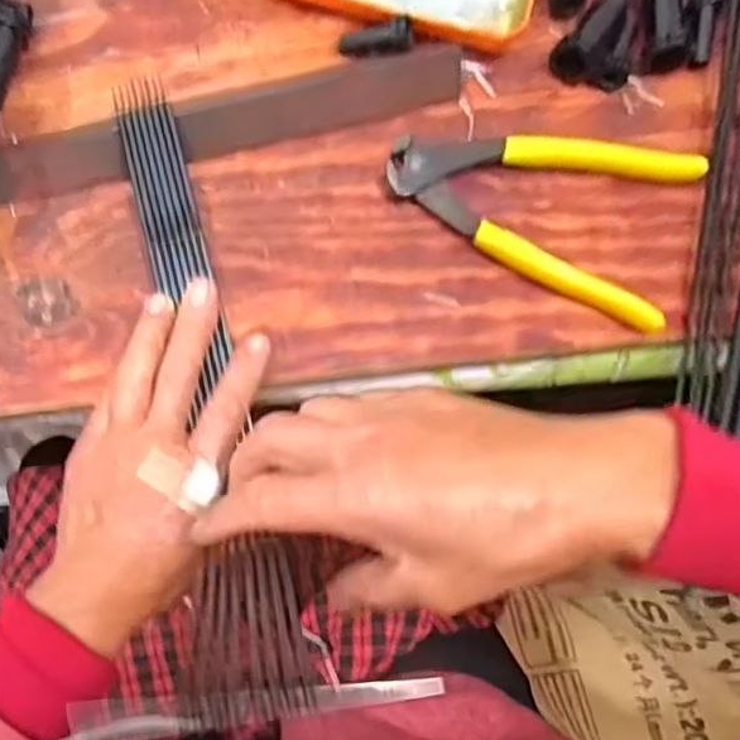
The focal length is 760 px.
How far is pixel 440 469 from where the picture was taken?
11.20 inches

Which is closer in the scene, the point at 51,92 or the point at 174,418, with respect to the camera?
the point at 174,418

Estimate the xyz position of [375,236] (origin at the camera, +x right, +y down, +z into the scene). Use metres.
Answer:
(-0.001, -0.068, 0.441)

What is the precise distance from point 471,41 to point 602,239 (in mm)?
128

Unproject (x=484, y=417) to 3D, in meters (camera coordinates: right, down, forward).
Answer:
(0.041, 0.020, 0.303)

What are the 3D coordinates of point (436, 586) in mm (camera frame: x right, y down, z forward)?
(25, 83, 289)

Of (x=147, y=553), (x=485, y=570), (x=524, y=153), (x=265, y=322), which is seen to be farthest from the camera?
(x=524, y=153)

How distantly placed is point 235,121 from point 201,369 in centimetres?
15.0

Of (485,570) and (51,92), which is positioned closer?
(485,570)

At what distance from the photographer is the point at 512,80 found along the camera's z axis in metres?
0.48

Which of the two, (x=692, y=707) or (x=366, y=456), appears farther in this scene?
(x=692, y=707)

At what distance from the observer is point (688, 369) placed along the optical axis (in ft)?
1.49

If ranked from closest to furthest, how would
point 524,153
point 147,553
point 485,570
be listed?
point 485,570
point 147,553
point 524,153

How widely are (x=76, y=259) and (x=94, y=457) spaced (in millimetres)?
118

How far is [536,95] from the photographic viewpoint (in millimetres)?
482

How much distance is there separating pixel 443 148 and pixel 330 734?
1.103ft

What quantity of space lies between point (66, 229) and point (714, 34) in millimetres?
365

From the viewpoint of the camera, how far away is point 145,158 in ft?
1.35

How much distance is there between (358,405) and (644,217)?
0.23 m

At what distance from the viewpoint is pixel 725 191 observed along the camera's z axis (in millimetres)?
480

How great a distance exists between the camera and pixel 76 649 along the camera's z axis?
0.31 meters

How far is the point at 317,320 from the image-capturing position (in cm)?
42.2

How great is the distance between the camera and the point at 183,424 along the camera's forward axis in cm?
36.7
